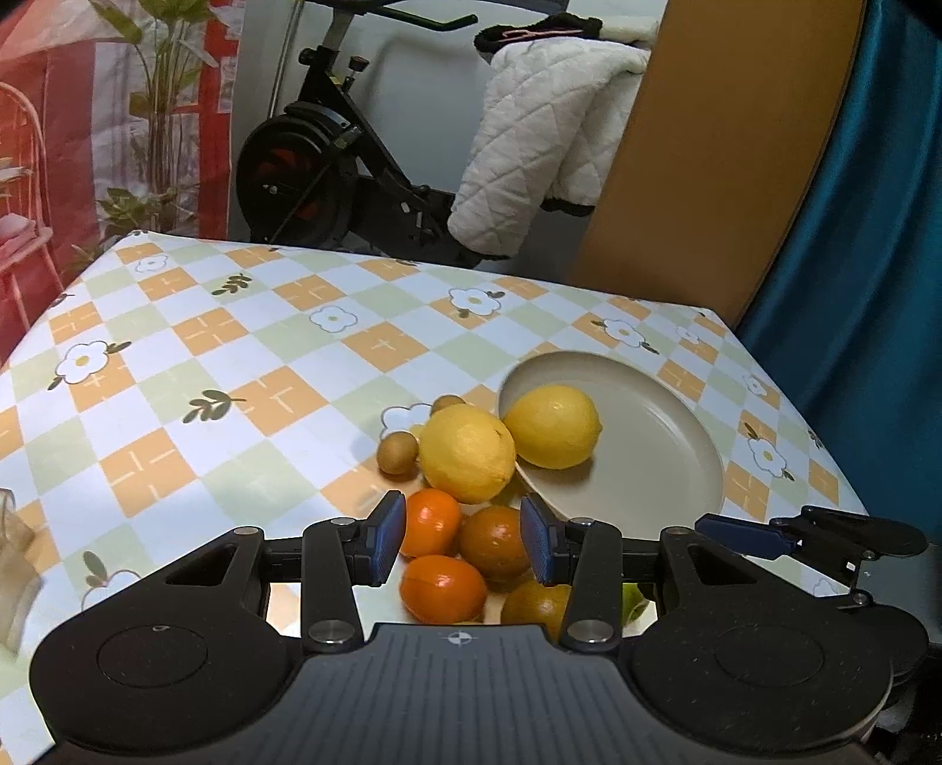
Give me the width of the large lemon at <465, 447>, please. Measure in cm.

About 5.7 cm

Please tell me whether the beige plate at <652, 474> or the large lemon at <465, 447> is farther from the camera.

The beige plate

